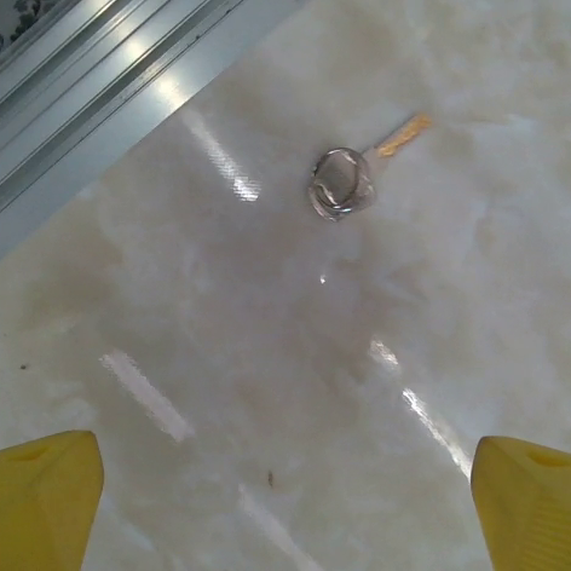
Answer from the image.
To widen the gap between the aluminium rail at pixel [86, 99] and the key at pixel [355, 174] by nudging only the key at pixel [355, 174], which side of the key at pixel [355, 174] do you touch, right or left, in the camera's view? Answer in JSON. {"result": "left"}
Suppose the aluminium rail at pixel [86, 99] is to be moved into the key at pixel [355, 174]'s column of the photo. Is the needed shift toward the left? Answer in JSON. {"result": "no"}
